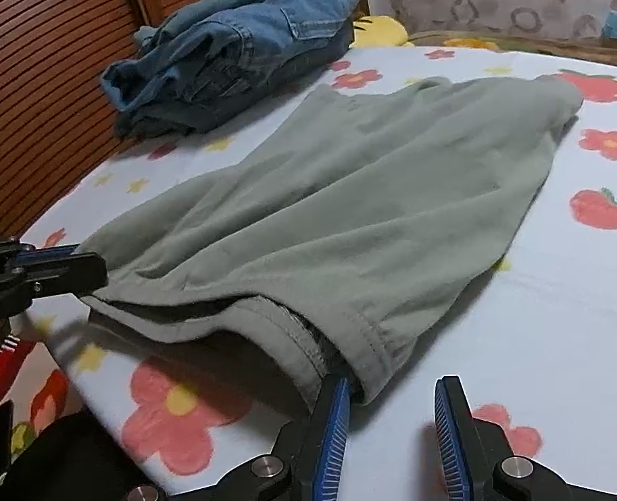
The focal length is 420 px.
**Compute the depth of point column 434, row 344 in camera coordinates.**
Its depth is about 15.0cm.

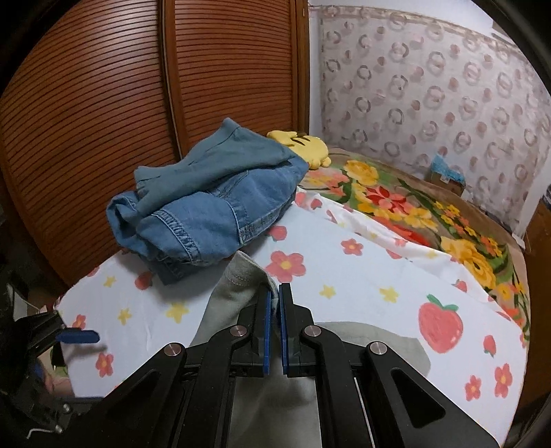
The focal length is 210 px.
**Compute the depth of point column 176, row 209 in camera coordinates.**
Its depth is about 19.0cm.

